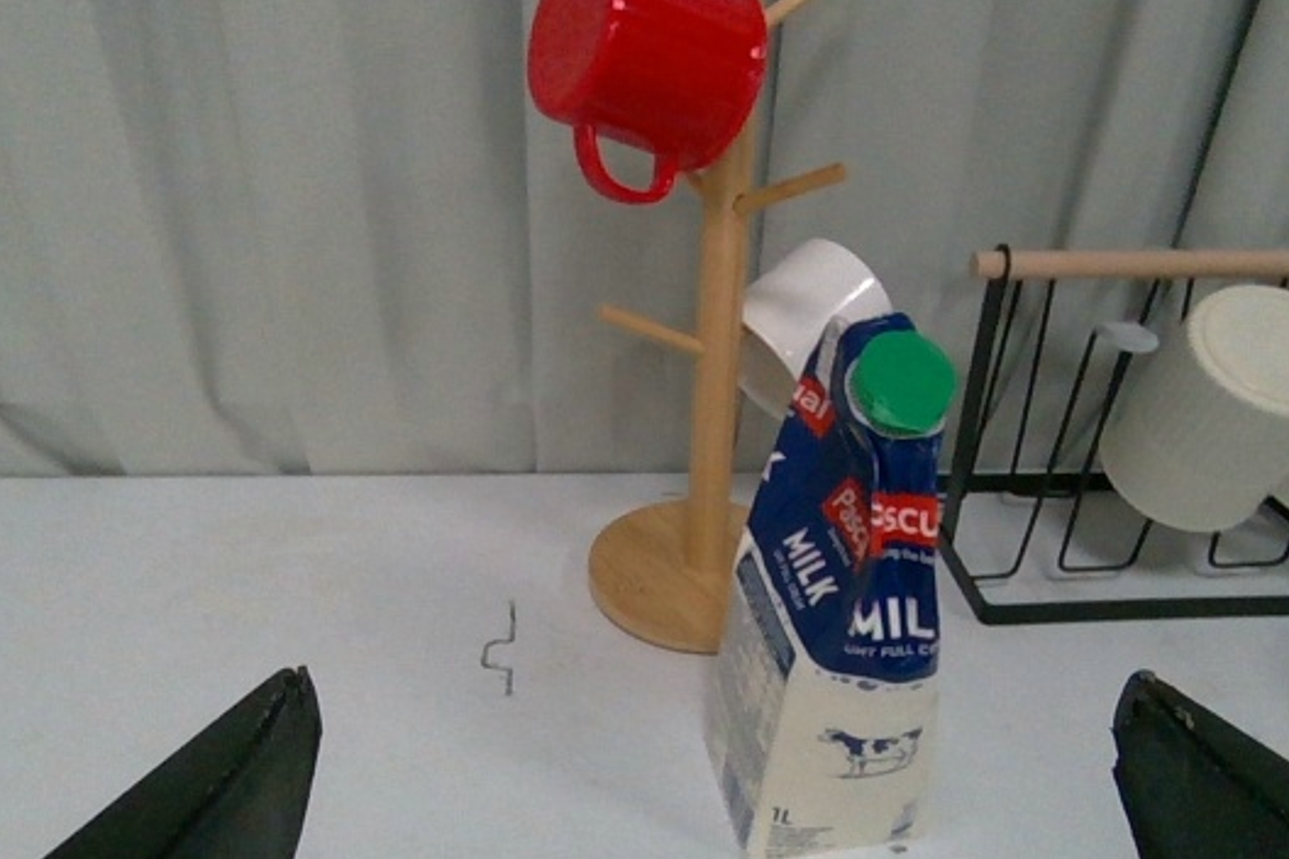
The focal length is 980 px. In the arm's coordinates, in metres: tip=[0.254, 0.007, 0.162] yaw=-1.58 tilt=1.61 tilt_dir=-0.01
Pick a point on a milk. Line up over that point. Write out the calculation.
Milk: at (845, 606)
Where the gripper would land: below the image
Error right in the image: about 0.067 m
Error up in the image: about 0.172 m
Image right, in the arm's axes = (cos(yaw), sin(yaw)) = (cos(-1.58), sin(-1.58)) = (-0.009, -1.000)
Image up, in the arm's axes = (-sin(yaw), cos(yaw)) = (1.000, -0.009)
Move = error right * image right + error up * image up = 0.067 * (-0.009, -1.000) + 0.172 * (1.000, -0.009) = (0.171, -0.069) m
New position = tip + move = (0.254, 0.007) + (0.171, -0.069) = (0.425, -0.062) m
Distance to move = sqrt(0.171^2 + (-0.069)^2) = 0.184 m
Lined up before the move (within 0.02 m)? 0.184 >= 0.02, so no
